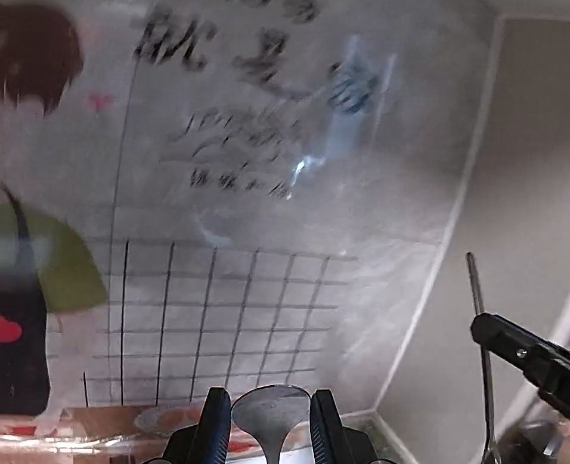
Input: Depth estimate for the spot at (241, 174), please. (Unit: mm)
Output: 322 mm
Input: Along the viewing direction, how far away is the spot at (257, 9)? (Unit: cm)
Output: 27.6 cm
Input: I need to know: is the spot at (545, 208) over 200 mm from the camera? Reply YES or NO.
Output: YES
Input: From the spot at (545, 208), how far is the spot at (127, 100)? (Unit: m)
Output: 0.426 m
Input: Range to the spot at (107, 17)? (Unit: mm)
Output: 228 mm
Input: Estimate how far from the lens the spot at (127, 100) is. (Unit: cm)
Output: 26.0 cm
